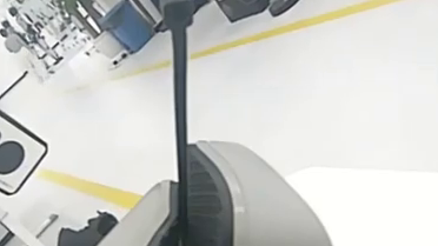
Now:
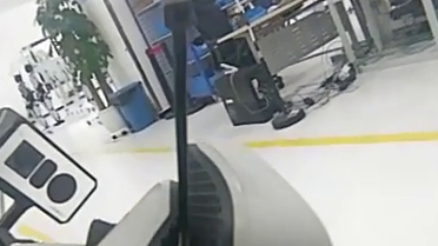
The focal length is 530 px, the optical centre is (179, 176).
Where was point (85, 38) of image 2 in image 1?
out of view
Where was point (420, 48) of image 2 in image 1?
out of view
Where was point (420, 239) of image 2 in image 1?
out of view
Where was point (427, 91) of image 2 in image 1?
out of view
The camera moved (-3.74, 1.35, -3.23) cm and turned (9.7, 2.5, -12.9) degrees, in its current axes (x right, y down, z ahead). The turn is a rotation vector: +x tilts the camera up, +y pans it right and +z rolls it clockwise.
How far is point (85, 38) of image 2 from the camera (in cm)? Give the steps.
In image 1: out of view, so can't triangulate
Depth ≈ 604.9 cm
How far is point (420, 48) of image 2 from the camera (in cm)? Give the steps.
In image 1: out of view, so can't triangulate
Depth ≈ 385.0 cm
